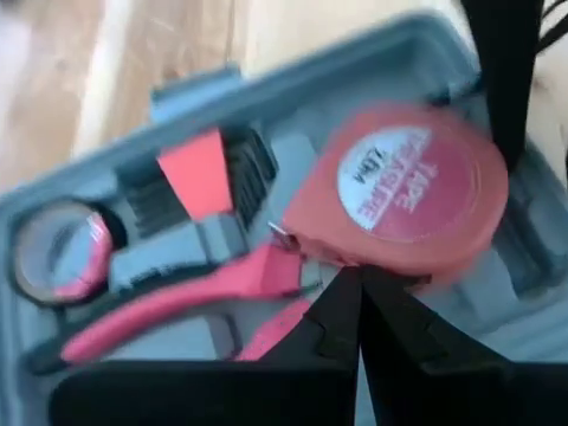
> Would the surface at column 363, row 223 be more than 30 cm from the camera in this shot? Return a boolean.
false
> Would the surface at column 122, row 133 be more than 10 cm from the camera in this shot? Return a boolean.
true
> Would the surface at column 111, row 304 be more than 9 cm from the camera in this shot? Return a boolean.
true
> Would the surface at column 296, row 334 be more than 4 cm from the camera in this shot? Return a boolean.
true
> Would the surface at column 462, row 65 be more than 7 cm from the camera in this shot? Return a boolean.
true
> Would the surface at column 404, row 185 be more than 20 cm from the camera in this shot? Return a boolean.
false
